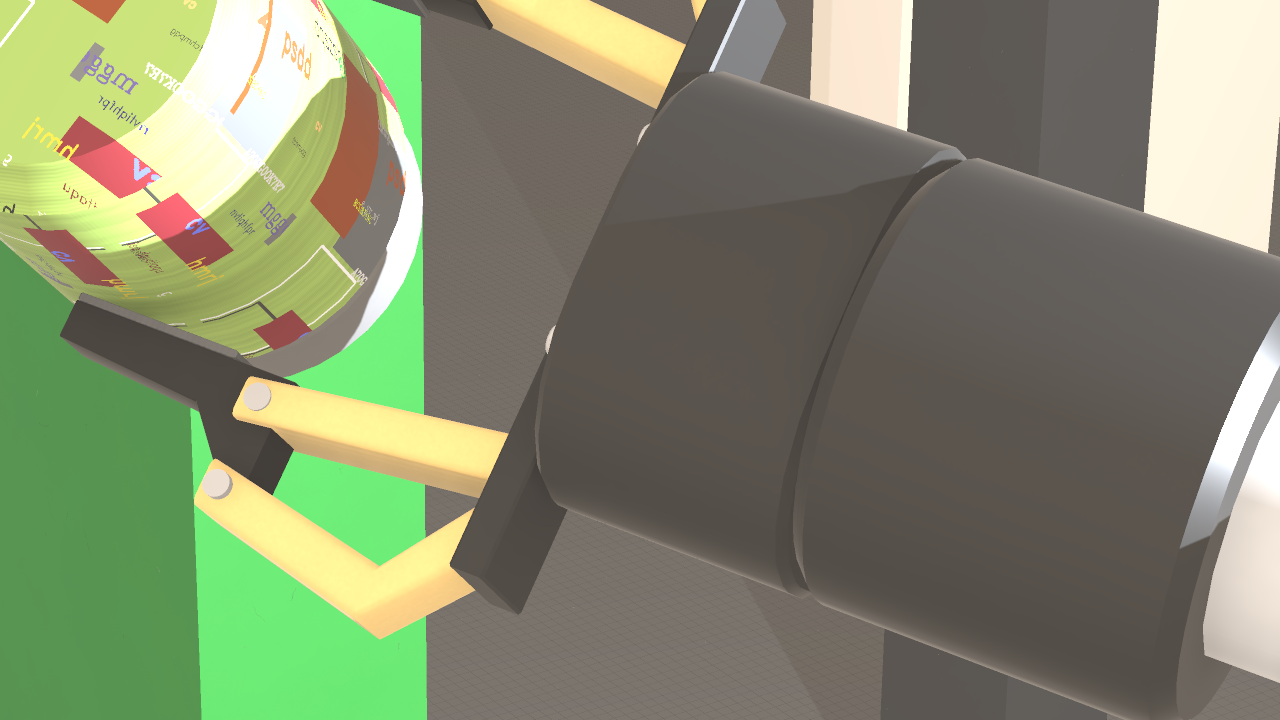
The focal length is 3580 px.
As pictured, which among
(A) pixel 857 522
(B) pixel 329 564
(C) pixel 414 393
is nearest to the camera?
(A) pixel 857 522

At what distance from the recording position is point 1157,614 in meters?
0.496

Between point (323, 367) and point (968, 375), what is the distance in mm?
963

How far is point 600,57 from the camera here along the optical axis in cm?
56.5

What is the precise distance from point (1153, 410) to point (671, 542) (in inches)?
3.28

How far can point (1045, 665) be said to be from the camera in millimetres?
514

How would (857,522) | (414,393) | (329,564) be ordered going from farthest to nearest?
1. (414,393)
2. (329,564)
3. (857,522)

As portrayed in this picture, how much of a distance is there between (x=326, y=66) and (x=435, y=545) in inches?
3.16

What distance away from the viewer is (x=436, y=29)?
4863 millimetres

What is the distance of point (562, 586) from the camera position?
3279 mm

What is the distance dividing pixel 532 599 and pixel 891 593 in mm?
2744

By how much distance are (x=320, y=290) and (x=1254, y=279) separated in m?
0.163

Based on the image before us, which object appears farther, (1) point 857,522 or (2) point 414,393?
(2) point 414,393

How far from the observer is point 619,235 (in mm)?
529

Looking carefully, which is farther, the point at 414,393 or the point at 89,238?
the point at 414,393

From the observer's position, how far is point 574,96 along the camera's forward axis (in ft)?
15.102

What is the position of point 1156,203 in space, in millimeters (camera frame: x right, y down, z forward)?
(564, -171, 3909)

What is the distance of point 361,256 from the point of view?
59.5cm

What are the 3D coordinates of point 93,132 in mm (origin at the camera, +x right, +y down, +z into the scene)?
(-82, -34, 534)

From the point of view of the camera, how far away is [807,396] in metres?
0.515

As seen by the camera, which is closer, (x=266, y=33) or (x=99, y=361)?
(x=266, y=33)

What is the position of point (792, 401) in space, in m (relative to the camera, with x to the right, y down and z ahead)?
(0.022, 0.006, 0.516)

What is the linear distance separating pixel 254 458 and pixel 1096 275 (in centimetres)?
13.8
